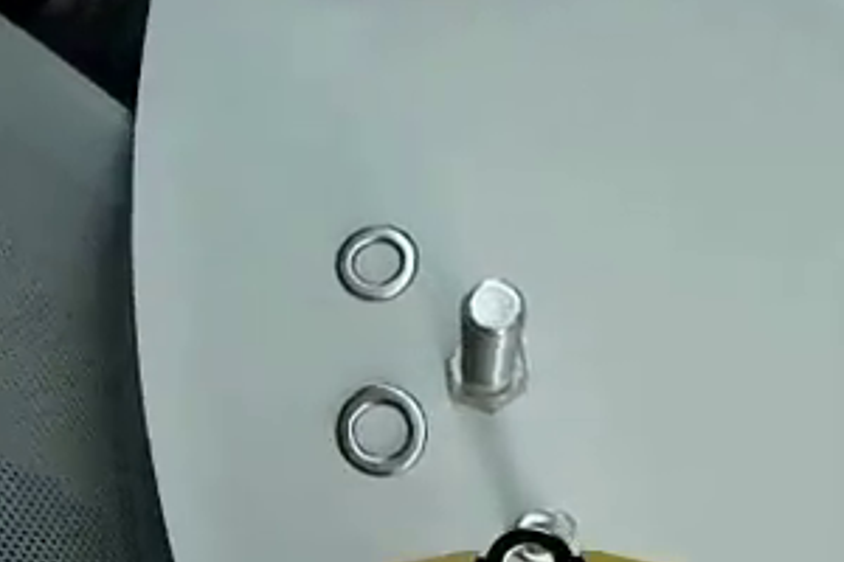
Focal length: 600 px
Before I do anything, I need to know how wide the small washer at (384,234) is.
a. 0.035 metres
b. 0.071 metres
a
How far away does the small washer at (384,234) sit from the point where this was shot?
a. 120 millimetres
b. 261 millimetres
b
